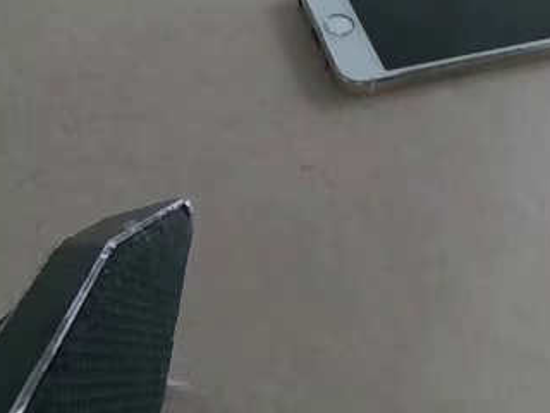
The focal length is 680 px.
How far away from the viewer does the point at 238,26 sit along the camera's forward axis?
241mm

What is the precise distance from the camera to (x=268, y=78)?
8.93 inches

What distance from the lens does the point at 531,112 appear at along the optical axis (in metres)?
0.213

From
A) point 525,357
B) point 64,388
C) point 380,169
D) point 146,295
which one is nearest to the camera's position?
point 64,388

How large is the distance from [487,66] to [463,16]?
0.072 ft

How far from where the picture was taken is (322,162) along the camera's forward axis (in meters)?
0.206

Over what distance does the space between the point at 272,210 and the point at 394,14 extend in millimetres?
88

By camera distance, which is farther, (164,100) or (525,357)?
(164,100)

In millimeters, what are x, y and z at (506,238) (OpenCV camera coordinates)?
(65, 9, 186)

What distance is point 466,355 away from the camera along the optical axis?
0.167 m

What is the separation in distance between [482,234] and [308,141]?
2.38 inches

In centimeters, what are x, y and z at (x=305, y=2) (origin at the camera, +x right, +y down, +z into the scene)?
(1.1, -7.3, 23.8)

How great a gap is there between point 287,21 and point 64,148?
0.294 feet

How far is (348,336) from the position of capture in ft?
0.564

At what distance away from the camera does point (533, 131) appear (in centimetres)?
20.8

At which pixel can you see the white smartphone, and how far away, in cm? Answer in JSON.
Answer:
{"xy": [461, 12], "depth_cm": 23.3}

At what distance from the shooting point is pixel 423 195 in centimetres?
19.6

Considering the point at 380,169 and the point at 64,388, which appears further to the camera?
the point at 380,169
